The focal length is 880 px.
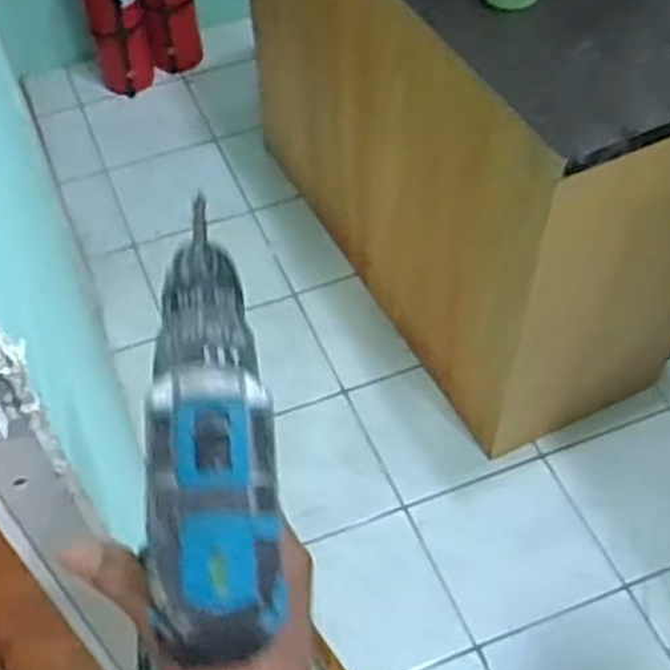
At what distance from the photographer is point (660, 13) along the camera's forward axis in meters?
1.40

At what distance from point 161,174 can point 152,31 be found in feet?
1.34

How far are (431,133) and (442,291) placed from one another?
31.0 cm

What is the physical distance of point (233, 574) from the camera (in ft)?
1.04

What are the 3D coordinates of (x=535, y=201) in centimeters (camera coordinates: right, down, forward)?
(28.7, -18.9, 129.7)

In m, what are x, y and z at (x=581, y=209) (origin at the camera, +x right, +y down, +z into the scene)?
(0.347, -0.174, 1.274)

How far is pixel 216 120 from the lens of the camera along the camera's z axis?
250.2cm

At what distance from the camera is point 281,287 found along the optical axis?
2.07m

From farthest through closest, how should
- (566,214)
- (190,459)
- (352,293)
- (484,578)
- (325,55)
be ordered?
(352,293), (325,55), (484,578), (566,214), (190,459)

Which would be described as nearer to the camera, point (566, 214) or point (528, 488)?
point (566, 214)

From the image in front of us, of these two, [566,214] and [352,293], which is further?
[352,293]

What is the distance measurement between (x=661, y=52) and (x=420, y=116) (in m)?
0.39

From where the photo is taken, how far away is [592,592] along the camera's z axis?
159.8 cm

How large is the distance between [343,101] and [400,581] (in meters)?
0.94

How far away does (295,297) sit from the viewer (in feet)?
6.70

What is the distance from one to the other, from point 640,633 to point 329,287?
3.269 ft

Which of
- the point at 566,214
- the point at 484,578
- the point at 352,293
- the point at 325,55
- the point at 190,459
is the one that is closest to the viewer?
the point at 190,459

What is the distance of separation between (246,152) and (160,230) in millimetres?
312

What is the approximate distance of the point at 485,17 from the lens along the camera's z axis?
141.3 cm

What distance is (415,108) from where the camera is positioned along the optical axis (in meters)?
1.53

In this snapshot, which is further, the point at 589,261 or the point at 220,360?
the point at 589,261

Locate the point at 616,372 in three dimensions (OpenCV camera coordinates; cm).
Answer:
(55.1, 7.7, 174.2)

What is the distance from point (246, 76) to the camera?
8.406 feet
